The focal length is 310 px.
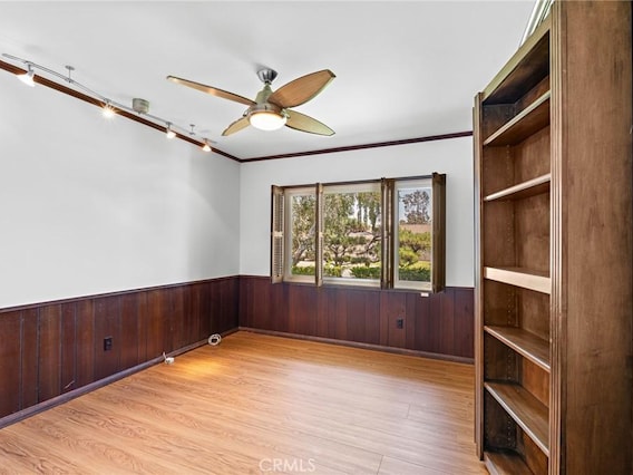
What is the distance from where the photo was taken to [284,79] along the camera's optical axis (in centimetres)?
243

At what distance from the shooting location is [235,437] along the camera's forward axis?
7.06 ft

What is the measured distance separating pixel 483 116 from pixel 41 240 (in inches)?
131

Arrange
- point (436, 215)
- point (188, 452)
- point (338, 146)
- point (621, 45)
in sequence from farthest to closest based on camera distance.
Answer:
point (338, 146) → point (436, 215) → point (188, 452) → point (621, 45)

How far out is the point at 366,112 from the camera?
3.06m

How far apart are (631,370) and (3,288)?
3.60 metres

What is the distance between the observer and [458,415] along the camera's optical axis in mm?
2443

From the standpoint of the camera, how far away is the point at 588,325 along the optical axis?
1.15 m

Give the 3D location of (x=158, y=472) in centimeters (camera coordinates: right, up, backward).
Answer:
(-92, -137, -184)

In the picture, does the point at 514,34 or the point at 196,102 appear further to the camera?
the point at 196,102

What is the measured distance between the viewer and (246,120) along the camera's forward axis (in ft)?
7.79

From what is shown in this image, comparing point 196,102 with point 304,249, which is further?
point 304,249

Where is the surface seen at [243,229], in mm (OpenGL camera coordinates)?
(-1124, 130, -4841)

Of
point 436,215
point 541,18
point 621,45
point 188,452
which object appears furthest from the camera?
point 436,215

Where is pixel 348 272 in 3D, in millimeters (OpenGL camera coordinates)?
(432, -473, -4223)

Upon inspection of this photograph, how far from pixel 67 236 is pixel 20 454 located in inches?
60.6

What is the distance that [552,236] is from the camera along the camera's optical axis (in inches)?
47.6

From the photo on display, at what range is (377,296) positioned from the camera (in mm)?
3947

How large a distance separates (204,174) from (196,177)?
16 centimetres

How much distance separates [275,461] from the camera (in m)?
1.93

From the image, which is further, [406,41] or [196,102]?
[196,102]

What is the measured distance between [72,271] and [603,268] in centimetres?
351

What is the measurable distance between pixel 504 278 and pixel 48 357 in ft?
11.0
